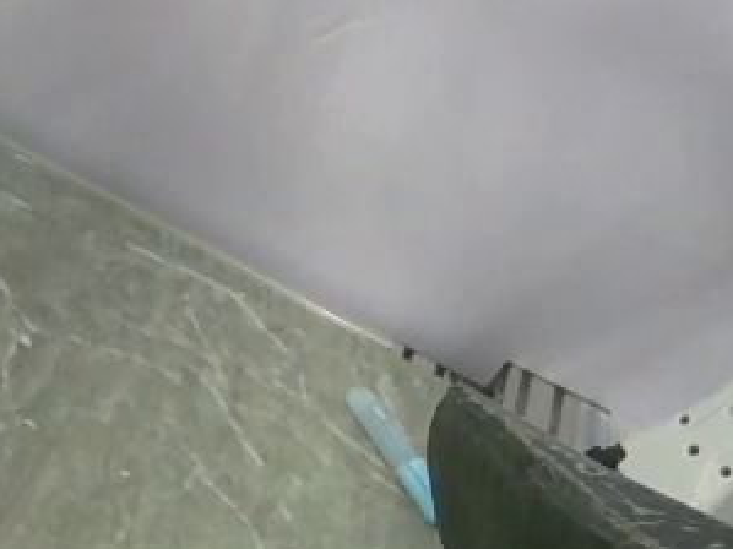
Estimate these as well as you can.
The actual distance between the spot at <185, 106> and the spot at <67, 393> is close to thirty centimetres.
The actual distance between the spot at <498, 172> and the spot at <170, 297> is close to twenty-seven centimetres.
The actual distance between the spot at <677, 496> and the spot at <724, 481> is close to two centimetres.
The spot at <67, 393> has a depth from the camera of sixty-seven centimetres.
